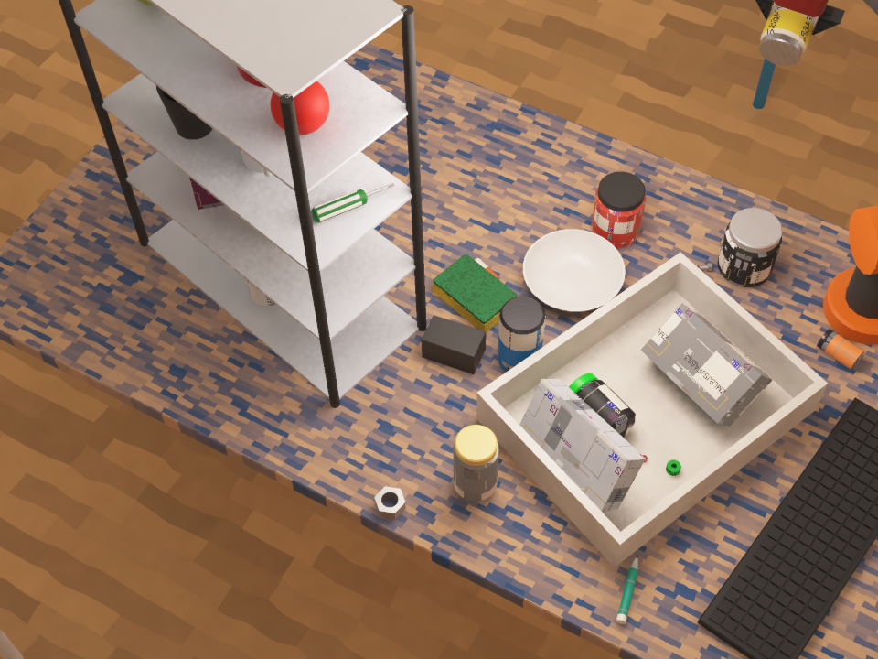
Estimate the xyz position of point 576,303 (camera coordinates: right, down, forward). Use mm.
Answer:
(214, -41, 2023)

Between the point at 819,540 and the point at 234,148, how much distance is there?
0.967 meters

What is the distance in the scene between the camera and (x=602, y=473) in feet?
5.730

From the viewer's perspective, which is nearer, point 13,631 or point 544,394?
point 544,394

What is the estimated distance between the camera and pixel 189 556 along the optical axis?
2.510m

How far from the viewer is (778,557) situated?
1.772 metres

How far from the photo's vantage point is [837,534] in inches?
70.32

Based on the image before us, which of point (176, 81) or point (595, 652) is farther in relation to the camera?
point (595, 652)

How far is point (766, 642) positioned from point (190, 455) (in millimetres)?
1324

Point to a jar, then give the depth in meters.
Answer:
(476,462), 1.744 meters

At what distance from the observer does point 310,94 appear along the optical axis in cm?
153.6

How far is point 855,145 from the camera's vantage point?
3066mm

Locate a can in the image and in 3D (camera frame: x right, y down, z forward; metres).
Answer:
[519,330], at (0.115, 0.002, 1.856)

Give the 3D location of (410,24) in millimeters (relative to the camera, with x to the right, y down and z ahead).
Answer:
(-33, -347, 1481)

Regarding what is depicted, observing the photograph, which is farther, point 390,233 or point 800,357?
point 390,233

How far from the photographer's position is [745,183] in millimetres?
3006

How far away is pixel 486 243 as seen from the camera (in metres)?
2.096

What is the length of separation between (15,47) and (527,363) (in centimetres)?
200.3

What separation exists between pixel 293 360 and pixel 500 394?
1.074 feet
